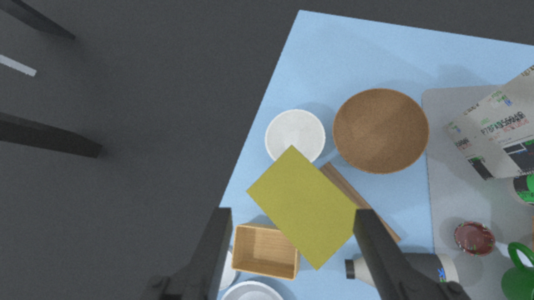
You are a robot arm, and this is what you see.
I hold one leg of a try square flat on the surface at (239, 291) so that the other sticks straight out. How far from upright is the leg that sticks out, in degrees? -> 50
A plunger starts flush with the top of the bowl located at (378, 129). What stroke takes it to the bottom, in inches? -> 1.9
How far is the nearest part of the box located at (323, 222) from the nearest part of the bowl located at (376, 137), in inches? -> 2.2
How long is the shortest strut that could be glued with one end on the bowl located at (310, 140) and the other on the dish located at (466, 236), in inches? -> 9.4
